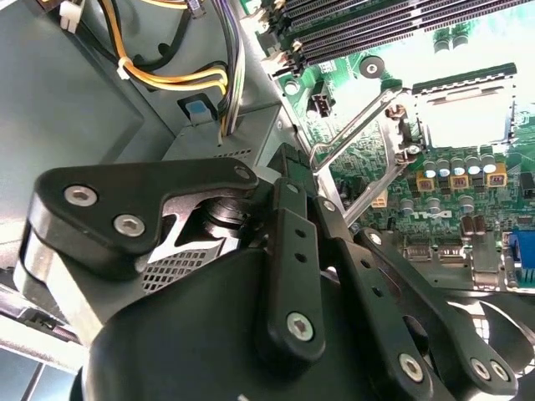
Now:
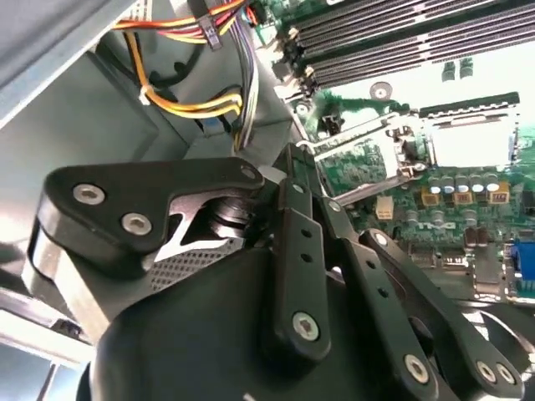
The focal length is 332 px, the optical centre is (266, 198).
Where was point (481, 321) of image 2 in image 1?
[480, 312]
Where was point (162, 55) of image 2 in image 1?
[145, 36]
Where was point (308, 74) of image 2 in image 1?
[295, 49]
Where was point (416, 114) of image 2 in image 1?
[409, 90]
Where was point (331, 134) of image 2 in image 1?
[321, 116]
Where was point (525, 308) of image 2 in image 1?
[526, 296]
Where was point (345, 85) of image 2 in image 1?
[334, 60]
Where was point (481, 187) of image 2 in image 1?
[477, 169]
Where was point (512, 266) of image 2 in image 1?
[511, 255]
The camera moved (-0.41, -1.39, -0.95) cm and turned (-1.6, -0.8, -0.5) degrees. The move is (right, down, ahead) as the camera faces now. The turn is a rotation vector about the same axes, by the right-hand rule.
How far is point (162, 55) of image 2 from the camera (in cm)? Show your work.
In image 1: (145, 36)
Lens distortion: small
Corrected for the turn = (145, 36) rotated by (1.6, 0.8, 0.5) degrees = (150, 24)
Shift in y = 24 - 55 = -31 px
Pixels from centre = 24 - 198 = -174 px
Depth = (focal length × move down - pixels from centre × move ahead) / shift = (332 × (-1.39) - (-174) × (-0.95)) / (-31) = (-461.48 - 165.3) / (-31) = -626.78 / (-31) = 20.2 cm
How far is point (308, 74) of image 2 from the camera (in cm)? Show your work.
In image 1: (295, 49)
Lens distortion: small
Corrected for the turn = (295, 49) rotated by (1.6, 0.8, 0.5) degrees = (301, 38)
Shift in y = 38 - 74 = -36 px
Pixels from centre = 38 - 198 = -160 px
Depth = (focal length × move down - pixels from centre × move ahead) / shift = (332 × (-1.39) - (-160) × (-0.95)) / (-36) = (-461.48 - 152) / (-36) = -613.48 / (-36) = 17.0 cm
